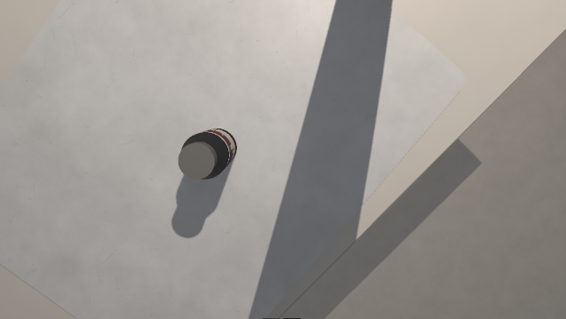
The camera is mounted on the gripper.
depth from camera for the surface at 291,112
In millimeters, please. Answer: About 406 millimeters from the camera.
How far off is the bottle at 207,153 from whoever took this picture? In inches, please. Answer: 12.2 inches, roughly.
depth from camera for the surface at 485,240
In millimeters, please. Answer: Estimated at 1346 millimeters.
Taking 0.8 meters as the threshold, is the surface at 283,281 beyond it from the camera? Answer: No.
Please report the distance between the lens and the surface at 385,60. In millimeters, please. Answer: I'd estimate 399 millimeters.
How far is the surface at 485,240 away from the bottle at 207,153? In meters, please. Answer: 1.328 meters
